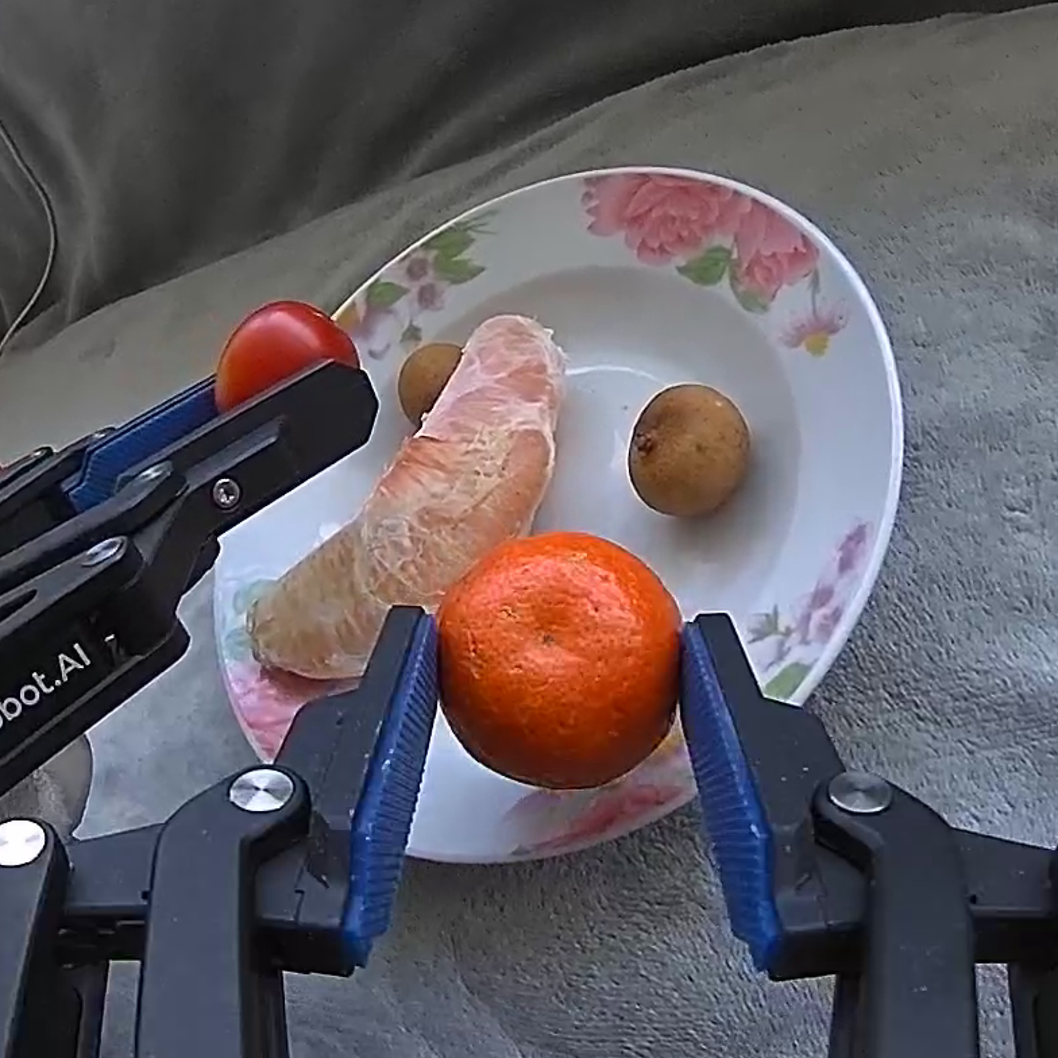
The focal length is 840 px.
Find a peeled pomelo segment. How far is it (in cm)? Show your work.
Pixel: (464, 481)
Edge pixels: (304, 674), (561, 354)
Apparent span = sqrt((561 - 304)^2 + (674 - 354)^2) = 410 px
Real span: about 10.1 cm
Depth = focal length * real span / apparent span = 840 * 10.1 / 410 = 20.7 cm
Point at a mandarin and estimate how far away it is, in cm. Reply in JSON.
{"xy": [562, 633], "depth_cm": 11.8}
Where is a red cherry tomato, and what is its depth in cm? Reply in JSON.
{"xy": [277, 342], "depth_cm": 16.4}
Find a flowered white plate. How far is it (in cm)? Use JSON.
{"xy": [660, 274], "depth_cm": 21.5}
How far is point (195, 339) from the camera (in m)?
0.354
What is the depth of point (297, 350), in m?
0.164
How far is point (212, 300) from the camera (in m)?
0.366
